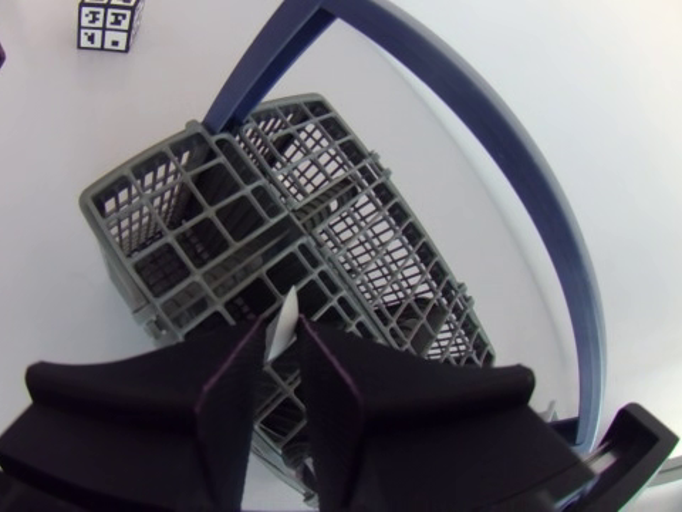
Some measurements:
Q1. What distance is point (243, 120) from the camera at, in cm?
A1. 12.6 centimetres.

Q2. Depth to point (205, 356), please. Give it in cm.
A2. 5.9 centimetres.

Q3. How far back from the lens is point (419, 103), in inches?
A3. 20.2 inches.

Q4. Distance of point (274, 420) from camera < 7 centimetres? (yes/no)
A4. No.

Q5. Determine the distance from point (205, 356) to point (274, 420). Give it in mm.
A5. 66 millimetres.

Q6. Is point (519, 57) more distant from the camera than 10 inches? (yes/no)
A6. Yes.

